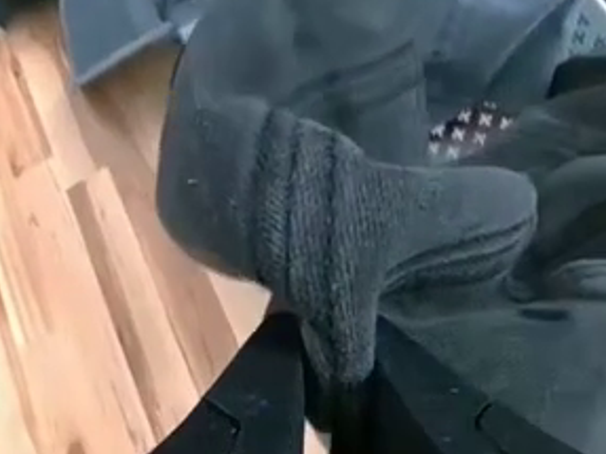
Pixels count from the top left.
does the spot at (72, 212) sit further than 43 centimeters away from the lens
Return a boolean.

true

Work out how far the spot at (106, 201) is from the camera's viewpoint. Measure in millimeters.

It's roughly 579 millimeters from the lens.

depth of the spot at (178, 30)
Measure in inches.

The spot at (178, 30) sits about 20 inches away.

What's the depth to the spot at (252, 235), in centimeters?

I'd say 11 centimeters.

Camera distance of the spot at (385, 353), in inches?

About 3 inches.

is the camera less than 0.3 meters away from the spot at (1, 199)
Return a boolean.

false

